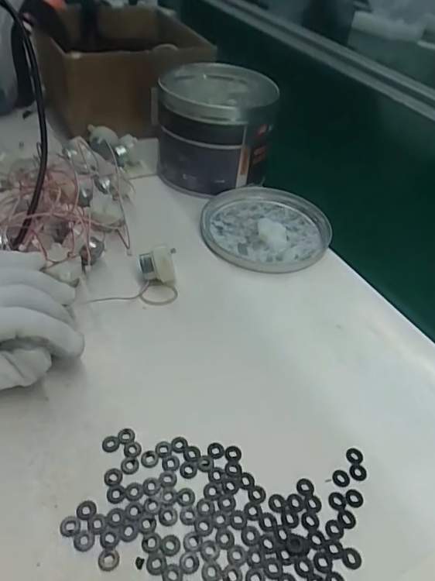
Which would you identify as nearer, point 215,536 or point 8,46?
point 215,536

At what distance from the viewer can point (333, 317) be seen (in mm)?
377

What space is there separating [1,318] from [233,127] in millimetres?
294

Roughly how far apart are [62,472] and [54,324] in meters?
0.093

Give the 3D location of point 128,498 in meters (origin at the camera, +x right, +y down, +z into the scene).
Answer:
(-0.051, 0.120, 0.262)

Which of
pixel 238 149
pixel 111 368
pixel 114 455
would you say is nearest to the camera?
pixel 114 455

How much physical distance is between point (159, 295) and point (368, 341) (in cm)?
17.4

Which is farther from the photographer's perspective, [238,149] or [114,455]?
[238,149]

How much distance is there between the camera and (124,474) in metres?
0.272

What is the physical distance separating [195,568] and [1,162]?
39.1 cm

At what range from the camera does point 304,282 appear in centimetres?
41.1

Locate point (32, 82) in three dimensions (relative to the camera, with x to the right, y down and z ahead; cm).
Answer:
(-22.5, -25.2, 55.2)

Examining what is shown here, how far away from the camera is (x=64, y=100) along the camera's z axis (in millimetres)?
537

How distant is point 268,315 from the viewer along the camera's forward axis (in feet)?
1.256

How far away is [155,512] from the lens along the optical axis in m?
0.258

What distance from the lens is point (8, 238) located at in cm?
37.4

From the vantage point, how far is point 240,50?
2.083 ft

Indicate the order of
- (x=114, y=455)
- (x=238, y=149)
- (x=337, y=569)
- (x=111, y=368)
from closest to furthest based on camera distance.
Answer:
(x=337, y=569)
(x=114, y=455)
(x=111, y=368)
(x=238, y=149)

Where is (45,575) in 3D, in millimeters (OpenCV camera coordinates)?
(-87, 144, 229)

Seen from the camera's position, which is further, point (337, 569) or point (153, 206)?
point (153, 206)

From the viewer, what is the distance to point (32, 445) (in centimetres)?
27.8

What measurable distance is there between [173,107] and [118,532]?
38.1cm

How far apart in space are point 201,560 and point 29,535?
0.304 ft
